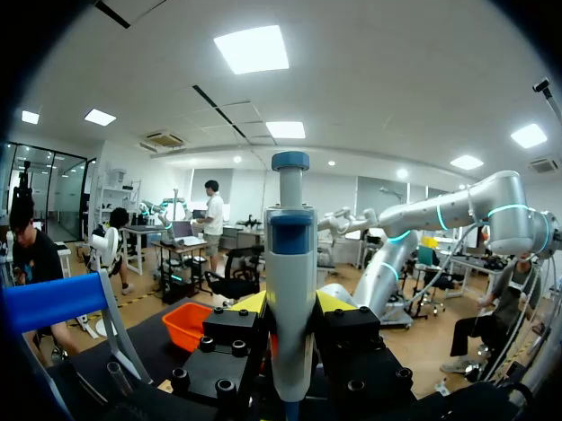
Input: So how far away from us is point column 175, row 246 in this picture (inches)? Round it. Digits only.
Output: 71
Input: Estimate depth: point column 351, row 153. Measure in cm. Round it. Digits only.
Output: 351
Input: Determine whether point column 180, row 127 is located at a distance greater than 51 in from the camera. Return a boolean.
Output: true
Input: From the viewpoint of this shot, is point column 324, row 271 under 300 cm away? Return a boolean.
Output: true
